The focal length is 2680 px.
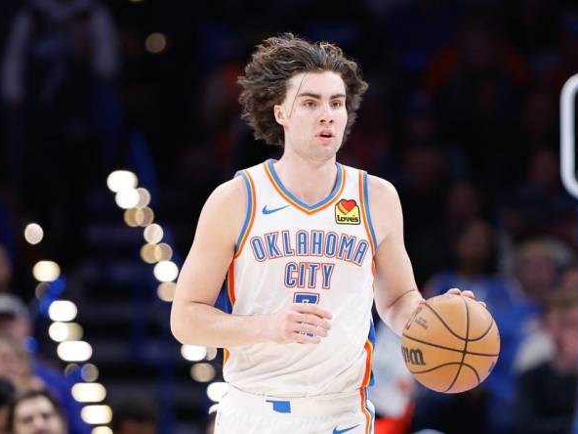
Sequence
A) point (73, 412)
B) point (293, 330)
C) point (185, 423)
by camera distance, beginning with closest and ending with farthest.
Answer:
1. point (293, 330)
2. point (73, 412)
3. point (185, 423)

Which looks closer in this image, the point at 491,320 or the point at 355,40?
the point at 491,320

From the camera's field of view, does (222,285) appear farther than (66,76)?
No

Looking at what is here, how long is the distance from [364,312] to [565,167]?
416 centimetres

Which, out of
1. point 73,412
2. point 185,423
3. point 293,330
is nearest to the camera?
point 293,330

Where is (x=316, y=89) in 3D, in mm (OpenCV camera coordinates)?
(94, -429, 9007)

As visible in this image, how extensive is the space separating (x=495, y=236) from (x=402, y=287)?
37.5ft

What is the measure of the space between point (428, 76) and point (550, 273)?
5230mm

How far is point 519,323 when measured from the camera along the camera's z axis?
18.9 metres

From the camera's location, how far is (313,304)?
8.75 metres

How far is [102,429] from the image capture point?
1824cm

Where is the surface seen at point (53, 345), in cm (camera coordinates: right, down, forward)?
(-188, 102, 2132)

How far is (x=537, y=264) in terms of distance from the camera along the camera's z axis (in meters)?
19.3

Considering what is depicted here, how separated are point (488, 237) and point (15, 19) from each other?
8.02m

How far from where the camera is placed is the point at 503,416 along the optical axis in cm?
1790

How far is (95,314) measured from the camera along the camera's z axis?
22540 mm

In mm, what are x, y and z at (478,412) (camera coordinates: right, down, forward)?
(1250, 1282, 17594)

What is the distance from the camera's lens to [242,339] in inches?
338

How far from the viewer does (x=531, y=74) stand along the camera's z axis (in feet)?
77.2

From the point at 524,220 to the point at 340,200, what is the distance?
11666 mm

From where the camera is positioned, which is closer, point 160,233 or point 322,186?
point 322,186

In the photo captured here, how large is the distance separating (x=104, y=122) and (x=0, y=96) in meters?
1.25

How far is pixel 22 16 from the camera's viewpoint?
23316 mm
